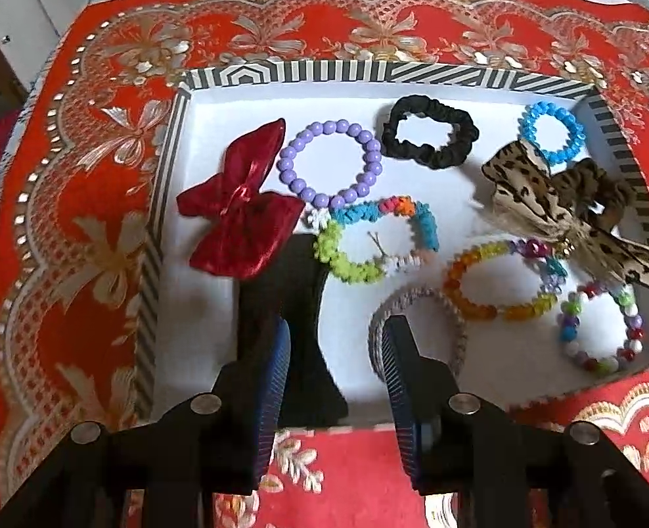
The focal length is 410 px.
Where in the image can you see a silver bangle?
(419,309)

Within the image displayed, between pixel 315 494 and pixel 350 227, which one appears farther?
pixel 350 227

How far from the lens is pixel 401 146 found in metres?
0.254

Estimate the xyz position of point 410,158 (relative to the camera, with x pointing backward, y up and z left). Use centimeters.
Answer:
(-26.1, 7.1, -5.8)

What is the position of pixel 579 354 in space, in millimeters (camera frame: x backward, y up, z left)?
(-209, -60, -156)

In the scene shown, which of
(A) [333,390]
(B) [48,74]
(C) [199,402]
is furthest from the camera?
(B) [48,74]

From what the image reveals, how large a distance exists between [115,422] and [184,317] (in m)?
0.078

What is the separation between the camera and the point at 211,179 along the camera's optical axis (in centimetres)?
24.3

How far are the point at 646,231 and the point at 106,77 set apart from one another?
18.09 inches

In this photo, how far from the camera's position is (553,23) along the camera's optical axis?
0.342m

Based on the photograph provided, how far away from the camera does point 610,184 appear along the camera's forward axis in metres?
0.224

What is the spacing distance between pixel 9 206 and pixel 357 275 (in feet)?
0.902

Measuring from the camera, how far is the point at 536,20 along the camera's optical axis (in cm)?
34.2

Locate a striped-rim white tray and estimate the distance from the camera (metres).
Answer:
(402,73), 0.259 metres

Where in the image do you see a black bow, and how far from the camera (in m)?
(301, 335), 0.192 m

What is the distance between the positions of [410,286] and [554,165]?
6.02 inches

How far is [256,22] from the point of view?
321 mm

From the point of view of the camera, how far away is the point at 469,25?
327 millimetres

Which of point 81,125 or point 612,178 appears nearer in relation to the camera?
point 612,178

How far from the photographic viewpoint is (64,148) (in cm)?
26.8
